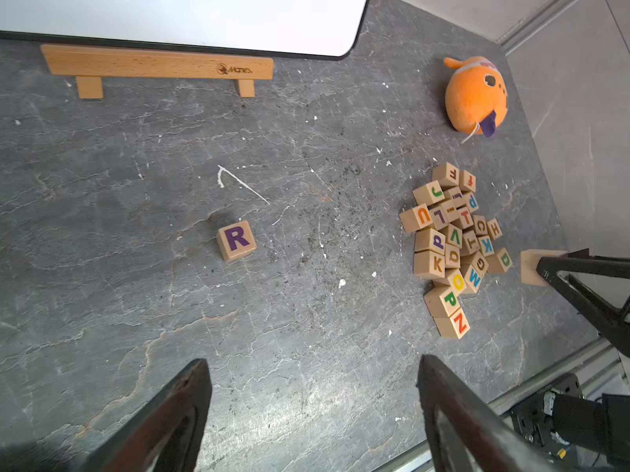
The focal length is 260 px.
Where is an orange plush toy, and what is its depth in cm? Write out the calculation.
Pixel: (476, 91)
Edges: (474, 56), (477, 133)
Apparent size = √((477 - 474)² + (133 - 56)²) = 77 px
True size ≈ 12.7 cm
Distance = focal length × true size / apparent size = 260 × 12.7 / 77 = 42.9 cm
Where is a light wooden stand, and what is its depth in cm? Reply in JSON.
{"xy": [90, 63], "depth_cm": 21.8}
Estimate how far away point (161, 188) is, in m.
0.267
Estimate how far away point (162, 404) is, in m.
0.074
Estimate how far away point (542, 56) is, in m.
0.660
